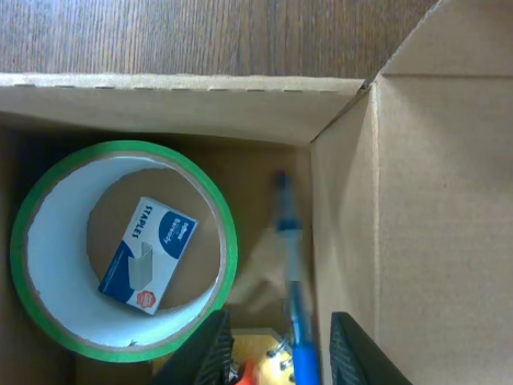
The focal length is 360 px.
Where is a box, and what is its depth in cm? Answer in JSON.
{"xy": [159, 231], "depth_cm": 17.7}
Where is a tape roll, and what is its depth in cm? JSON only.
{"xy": [113, 333], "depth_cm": 15.1}
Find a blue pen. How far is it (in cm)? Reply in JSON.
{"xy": [288, 226], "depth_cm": 19.6}
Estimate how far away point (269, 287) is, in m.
0.194
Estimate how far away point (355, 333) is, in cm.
7.8
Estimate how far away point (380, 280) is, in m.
0.100
